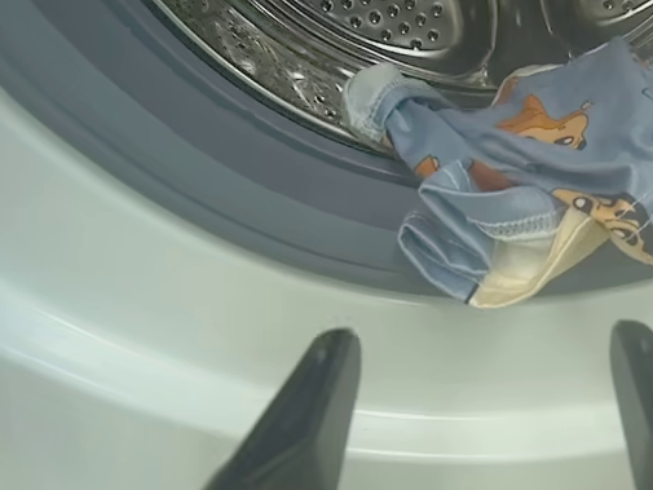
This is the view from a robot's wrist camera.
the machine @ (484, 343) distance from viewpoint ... 0.249m.
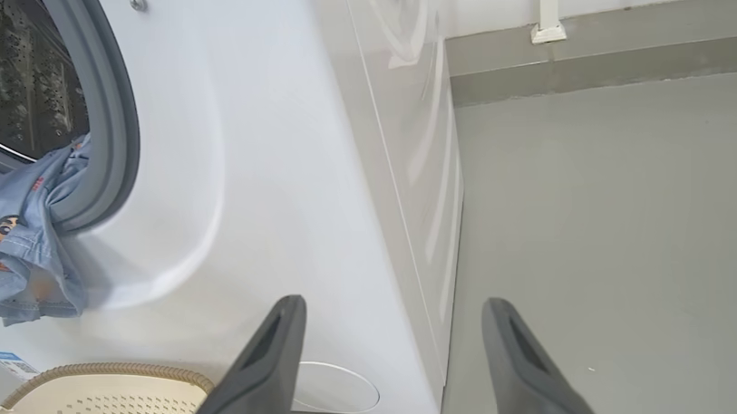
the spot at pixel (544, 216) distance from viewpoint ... 0.648m.
